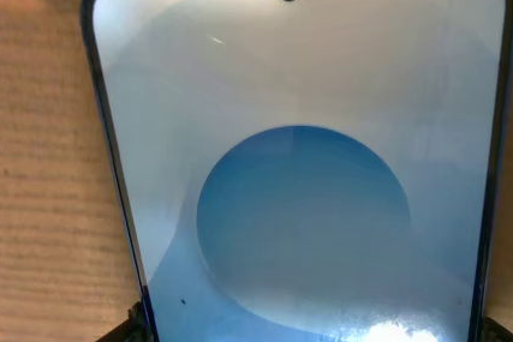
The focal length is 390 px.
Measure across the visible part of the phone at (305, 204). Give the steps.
Real span ≈ 7.6 cm
Endpoints: (121, 204), (494, 204)
Apparent span = 494 - 121 = 373 px
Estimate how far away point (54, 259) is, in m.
0.094
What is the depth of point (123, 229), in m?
0.090
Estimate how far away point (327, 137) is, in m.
0.071
